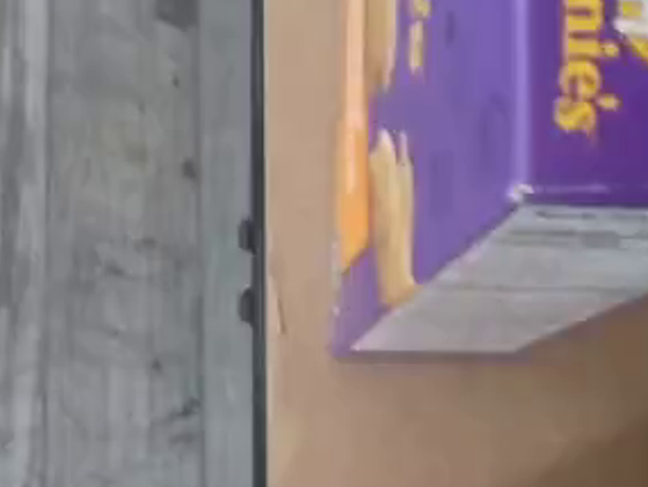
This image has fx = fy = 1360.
Of the point at (235, 438) and the point at (442, 451), which has the smaller depth?

point at (442, 451)

Has the point at (267, 221) got more than 50 cm of space between it and the camera? Answer yes or no.

No

Check whether the distance from the camera to the point at (92, 369) is below 20 cm. Answer yes or no.

No

Estimate the real-world distance between the point at (235, 438) and the point at (267, 221). [cm] Round it. Number only.

9

Estimate how far from the lens the point at (312, 5) is. [cm] Round it. Number only.

38

From the camera, how far is the point at (237, 381) in cm? Round it. Number only.

42

Let me know the depth of the point at (158, 449). [cm] Round it. Number only.

42

How far does the point at (158, 449) sit from the point at (312, 5) in cm? Round it. Number only.

14

